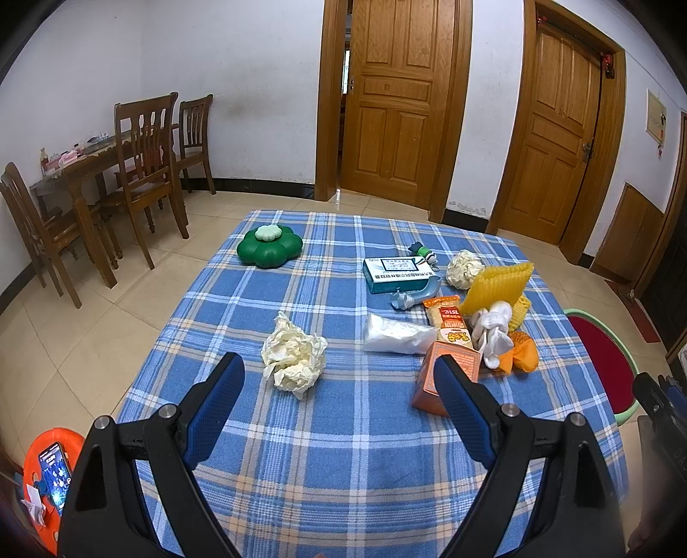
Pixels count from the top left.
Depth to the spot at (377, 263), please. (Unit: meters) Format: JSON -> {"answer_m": 0.346}
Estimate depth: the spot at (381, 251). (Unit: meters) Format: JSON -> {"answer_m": 0.407}
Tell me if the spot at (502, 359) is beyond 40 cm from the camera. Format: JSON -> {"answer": false}
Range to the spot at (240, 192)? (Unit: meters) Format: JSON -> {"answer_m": 2.082}
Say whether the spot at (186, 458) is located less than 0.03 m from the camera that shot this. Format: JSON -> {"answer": false}
